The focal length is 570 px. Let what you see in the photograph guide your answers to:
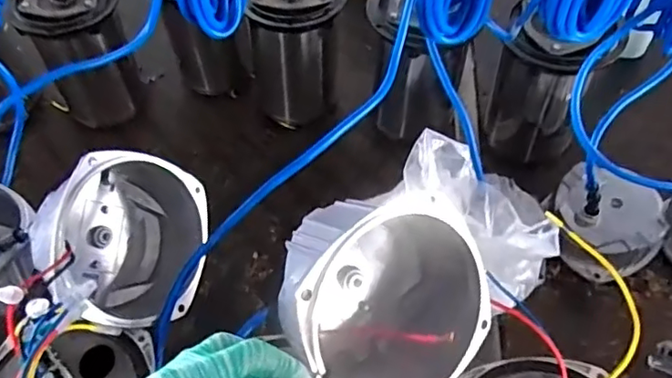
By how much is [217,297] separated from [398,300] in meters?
0.348

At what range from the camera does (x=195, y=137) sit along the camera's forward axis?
88.0 cm

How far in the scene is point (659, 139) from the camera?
860 millimetres

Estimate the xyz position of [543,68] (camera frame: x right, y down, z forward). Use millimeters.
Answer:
(243, -141, 682)

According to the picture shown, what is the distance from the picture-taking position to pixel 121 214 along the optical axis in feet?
1.679

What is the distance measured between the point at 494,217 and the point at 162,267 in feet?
1.106

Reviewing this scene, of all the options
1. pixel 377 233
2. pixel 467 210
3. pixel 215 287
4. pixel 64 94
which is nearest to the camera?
pixel 377 233

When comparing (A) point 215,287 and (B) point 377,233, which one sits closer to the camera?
(B) point 377,233

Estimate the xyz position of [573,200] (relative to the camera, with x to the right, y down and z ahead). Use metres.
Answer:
(0.282, 0.013, 0.698)

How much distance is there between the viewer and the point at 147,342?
44.0 cm

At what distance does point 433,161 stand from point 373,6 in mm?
249

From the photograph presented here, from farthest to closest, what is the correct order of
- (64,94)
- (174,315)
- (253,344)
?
(64,94), (174,315), (253,344)

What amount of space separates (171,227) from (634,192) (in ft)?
1.749

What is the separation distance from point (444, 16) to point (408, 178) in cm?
17.5

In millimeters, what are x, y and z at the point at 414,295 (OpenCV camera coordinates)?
(58, 80, 438)

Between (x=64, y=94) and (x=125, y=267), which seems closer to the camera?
(x=125, y=267)

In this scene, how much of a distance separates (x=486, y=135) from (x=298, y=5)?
33.0 centimetres

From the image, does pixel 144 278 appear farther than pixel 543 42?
No

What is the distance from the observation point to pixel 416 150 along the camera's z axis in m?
0.609

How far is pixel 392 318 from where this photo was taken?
438 mm

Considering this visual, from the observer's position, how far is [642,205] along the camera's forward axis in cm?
69.1

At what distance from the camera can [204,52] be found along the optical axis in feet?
2.853

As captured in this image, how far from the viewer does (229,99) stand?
908 millimetres
